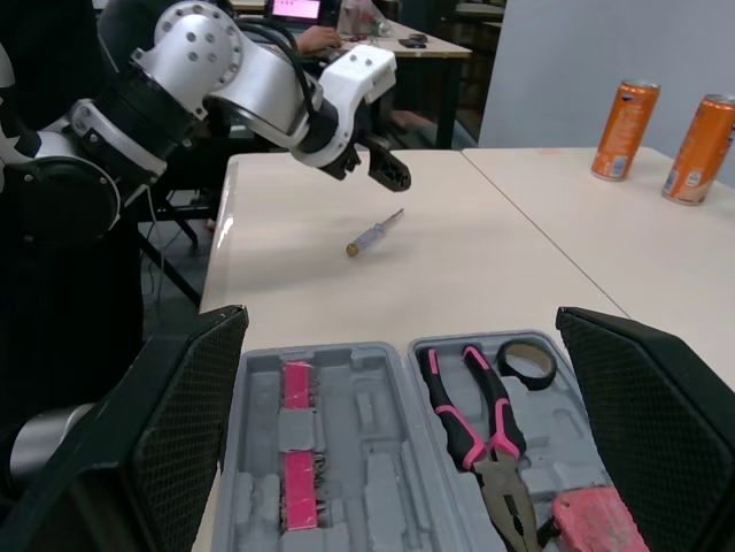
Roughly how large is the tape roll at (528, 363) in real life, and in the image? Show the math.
Real size ≈ 4.2 cm
Opposite edges: (500, 348), (554, 377)
Size in pixels = √((554 - 500)² + (377 - 348)²) = 61 px
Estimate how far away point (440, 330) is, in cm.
39.2
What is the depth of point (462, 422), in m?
0.288
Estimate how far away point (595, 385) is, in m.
0.087
